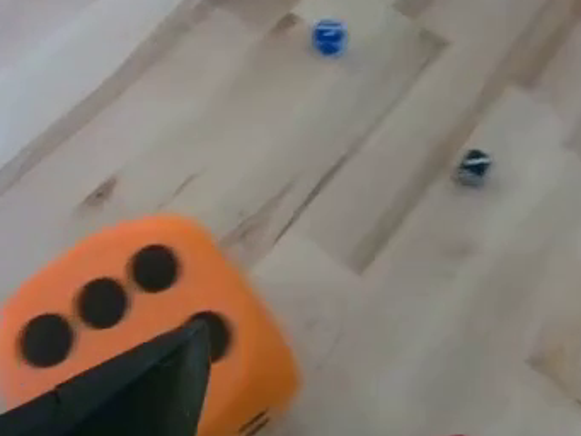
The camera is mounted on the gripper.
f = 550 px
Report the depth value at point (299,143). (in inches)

11.8

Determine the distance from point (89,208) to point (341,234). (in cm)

12.3

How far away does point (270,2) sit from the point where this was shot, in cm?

34.0

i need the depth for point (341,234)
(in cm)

27.6

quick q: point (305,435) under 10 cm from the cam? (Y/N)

N

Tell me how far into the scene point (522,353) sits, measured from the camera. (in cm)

25.1

